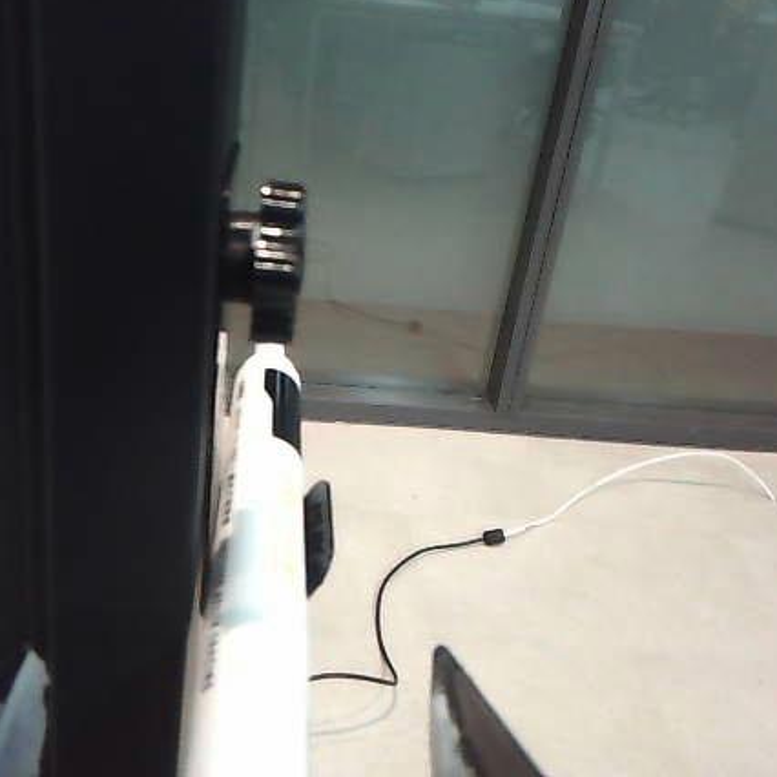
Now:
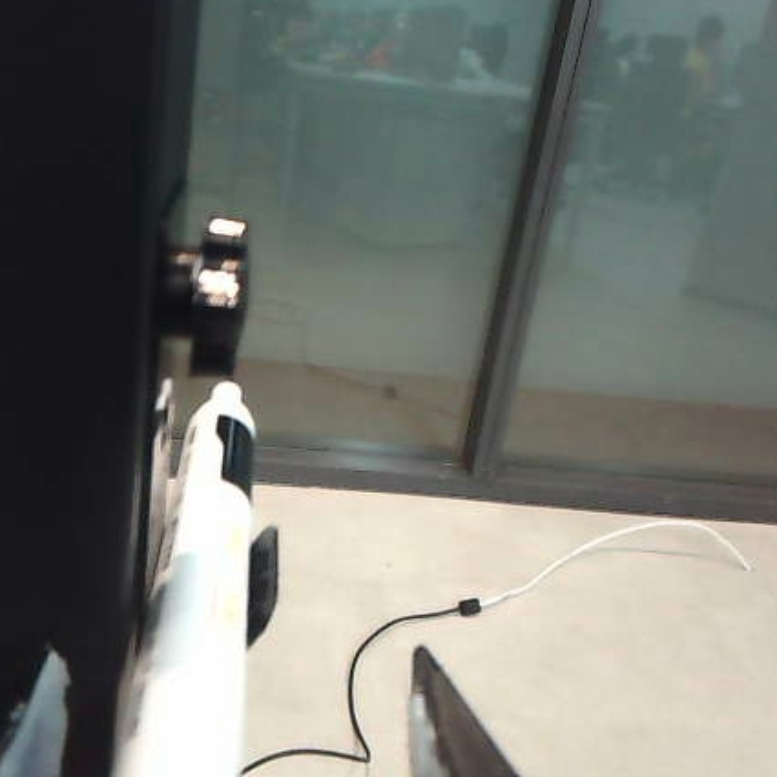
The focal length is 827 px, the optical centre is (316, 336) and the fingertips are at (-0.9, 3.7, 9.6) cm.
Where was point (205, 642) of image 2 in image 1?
[268, 597]
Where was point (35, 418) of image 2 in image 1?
[106, 391]
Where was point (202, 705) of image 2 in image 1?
[271, 659]
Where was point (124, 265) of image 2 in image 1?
[191, 243]
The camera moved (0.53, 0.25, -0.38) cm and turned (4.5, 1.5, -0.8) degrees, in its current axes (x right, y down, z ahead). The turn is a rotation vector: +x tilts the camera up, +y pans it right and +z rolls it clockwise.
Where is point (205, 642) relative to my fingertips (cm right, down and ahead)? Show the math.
In image 1: (268, 597)
Lens distortion: small
Without the rotation = (268, 597) rotated by (-4.5, -1.5, 0.8) degrees = (240, 670)
Shift in x = 240 − 205 = 35 px
Pixels from centre = 240 − 316 = -76 px
Depth = (focal length × move right − pixels from centre × move ahead) / shift = (827 × 0.53 − (-76) × (-0.38)) / 35 = (438.31 − 28.88) / 35 = 409.43 / 35 = 11.7 cm
Right of the camera = (x − centre x) × depth / focal length = (205 − 316) × 11.7 / 827 = -1.6 cm
Down from the camera = (y − centre y) × depth / focal length = (642 − 336) × 11.7 / 827 = 4.3 cm
From the fingertips = (right, down, depth) − fingertips = (-1.6, 4.3, 11.7) − (-0.9, 3.7, 9.6) = (-0.7, 0.6, 2.1) cm
Between the fingers? maybe
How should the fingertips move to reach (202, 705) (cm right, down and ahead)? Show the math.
In image 1: (271, 659)
Lens distortion: small
Without the rotation = (271, 659) rotated by (-4.5, -1.5, 0.8) degrees = (242, 736)
Shift in x = 242 − 202 = 40 px
Pixels from centre = 242 − 316 = -74 px
Depth = (focal length × move right − pixels from centre × move ahead) / shift = (827 × 0.53 − (-74) × (-0.38)) / 40 = (438.31 − 28.12) / 40 = 410.19 / 40 = 10.3 cm
Right of the camera = (x − centre x) × depth / focal length = (202 − 316) × 10.3 / 827 = -1.4 cm
Down from the camera = (y − centre y) × depth / focal length = (705 − 336) × 10.3 / 827 = 4.6 cm
From the fingertips = (right, down, depth) − fingertips = (-1.4, 4.6, 10.3) − (-0.9, 3.7, 9.6) = (-0.5, 0.9, 0.7) cm
Between the fingers? maybe
